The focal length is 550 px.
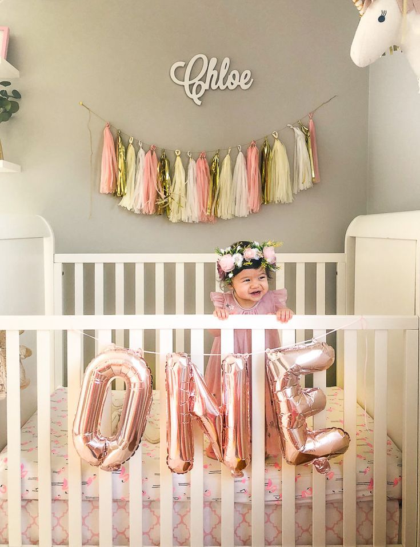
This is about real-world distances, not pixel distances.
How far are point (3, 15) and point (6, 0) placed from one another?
60 mm

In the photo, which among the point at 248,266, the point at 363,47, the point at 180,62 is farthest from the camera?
the point at 180,62

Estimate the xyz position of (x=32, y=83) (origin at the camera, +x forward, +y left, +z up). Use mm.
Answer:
(2381, 768, 825)

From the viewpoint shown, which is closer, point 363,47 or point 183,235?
point 363,47

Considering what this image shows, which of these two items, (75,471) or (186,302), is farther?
(186,302)

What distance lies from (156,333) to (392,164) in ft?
3.65

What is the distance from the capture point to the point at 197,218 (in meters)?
2.36

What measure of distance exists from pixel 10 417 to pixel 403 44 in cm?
136

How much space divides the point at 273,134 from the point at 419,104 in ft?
2.26

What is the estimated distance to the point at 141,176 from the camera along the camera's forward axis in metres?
2.36

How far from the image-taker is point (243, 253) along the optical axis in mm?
1665

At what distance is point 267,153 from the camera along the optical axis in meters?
2.36

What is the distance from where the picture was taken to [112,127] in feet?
7.86

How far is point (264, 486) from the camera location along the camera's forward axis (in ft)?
4.87

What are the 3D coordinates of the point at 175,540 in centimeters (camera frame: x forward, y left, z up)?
(152, 10, -74)

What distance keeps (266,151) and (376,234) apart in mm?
686

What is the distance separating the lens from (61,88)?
7.82ft

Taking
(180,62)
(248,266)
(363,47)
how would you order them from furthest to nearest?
(180,62), (248,266), (363,47)

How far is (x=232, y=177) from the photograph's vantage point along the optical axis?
237 cm

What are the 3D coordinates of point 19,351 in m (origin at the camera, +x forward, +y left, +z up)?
(1.47, 0.51, -0.21)

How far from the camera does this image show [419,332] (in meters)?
1.46

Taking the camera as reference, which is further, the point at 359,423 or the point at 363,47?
the point at 359,423

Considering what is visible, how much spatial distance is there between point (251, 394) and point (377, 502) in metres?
0.45
